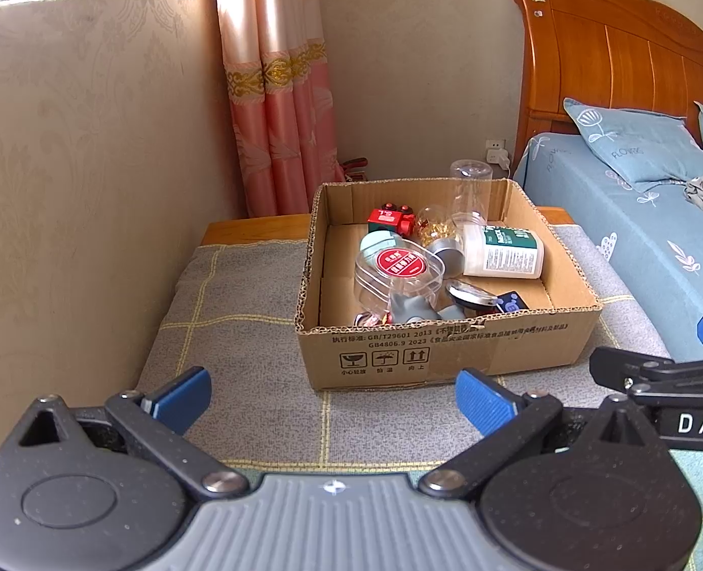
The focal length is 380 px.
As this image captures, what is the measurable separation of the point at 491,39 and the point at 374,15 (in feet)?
1.41

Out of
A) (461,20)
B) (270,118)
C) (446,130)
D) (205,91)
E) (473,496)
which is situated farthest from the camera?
(446,130)

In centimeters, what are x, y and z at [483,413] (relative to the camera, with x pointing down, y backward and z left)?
(4.1, -11.2, -4.3)

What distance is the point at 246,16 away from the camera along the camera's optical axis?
0.50 m

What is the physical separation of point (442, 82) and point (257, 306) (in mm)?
1187

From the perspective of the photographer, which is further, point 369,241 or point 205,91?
point 205,91

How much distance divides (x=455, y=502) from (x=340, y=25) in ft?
4.44

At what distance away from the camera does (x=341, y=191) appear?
1.492 ft

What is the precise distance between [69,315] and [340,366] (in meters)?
0.23

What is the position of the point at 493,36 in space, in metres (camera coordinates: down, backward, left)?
(-0.887, -1.071, -0.521)

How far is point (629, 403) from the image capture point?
0.08 m

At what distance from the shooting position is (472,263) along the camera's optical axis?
0.36 metres

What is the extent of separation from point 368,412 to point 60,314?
261mm

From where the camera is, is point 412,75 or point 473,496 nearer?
point 473,496

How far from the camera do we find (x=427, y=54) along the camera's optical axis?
112.9 cm

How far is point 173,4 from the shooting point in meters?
0.40

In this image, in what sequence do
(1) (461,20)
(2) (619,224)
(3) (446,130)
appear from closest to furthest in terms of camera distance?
(2) (619,224)
(1) (461,20)
(3) (446,130)

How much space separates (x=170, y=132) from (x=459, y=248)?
0.40 meters

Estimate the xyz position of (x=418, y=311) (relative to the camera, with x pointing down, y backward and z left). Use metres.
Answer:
(0.020, -0.289, -0.052)

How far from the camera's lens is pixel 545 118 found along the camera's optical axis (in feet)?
3.64

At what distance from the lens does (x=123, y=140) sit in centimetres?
32.7

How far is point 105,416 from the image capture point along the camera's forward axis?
0.259 feet

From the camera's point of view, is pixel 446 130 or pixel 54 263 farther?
pixel 446 130
